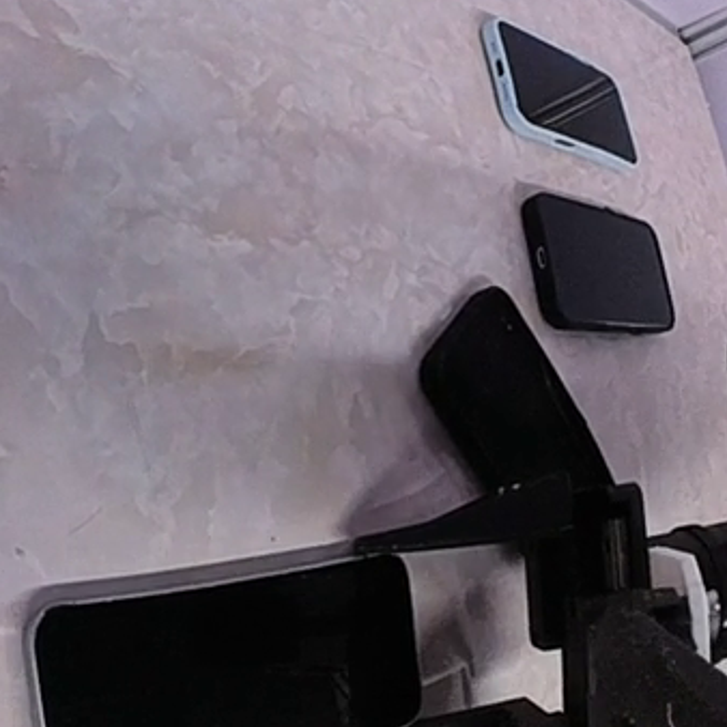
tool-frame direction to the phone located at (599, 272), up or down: down
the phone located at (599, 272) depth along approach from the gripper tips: 0.310 m
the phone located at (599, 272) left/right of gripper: right
